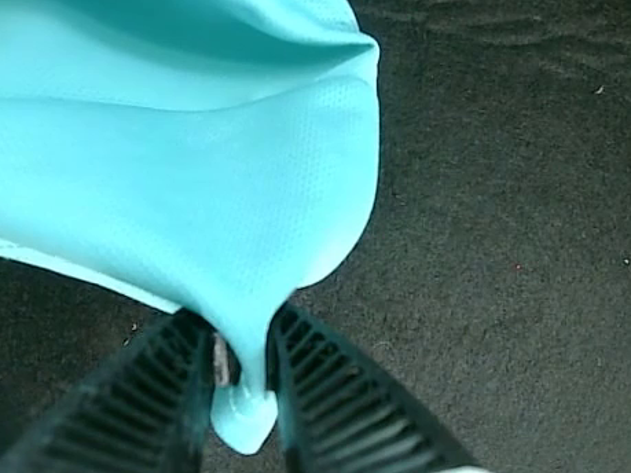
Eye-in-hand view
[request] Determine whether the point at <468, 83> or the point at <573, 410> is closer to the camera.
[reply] the point at <468, 83>
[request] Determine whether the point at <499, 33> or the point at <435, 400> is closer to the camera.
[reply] the point at <499, 33>
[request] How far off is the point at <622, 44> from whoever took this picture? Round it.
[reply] around 22 cm
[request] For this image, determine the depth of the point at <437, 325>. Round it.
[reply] around 24 cm
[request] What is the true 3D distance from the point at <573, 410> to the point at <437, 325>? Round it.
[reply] around 7 cm
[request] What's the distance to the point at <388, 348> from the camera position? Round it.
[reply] around 24 cm
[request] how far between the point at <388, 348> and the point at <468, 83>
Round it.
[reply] around 10 cm
